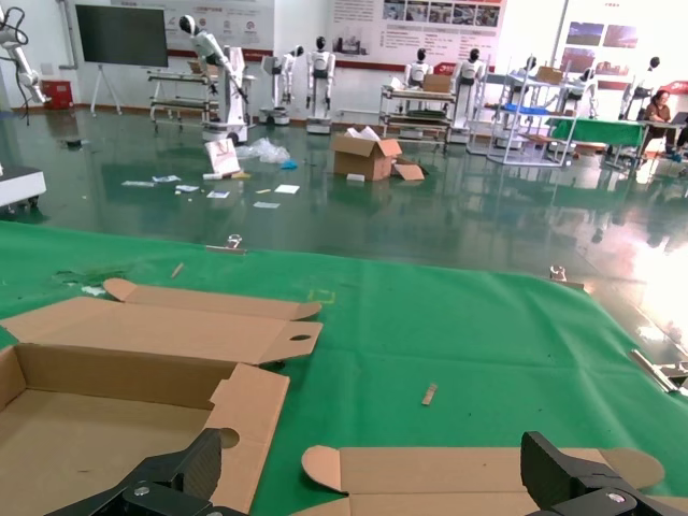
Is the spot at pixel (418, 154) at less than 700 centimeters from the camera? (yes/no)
Yes

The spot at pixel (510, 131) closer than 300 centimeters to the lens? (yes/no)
No

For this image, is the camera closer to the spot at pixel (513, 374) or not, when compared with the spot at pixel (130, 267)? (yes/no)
Yes

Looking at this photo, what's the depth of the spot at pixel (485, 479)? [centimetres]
Roughly 35.3 centimeters.

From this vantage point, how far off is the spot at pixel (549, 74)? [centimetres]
444.6 centimeters from the camera.

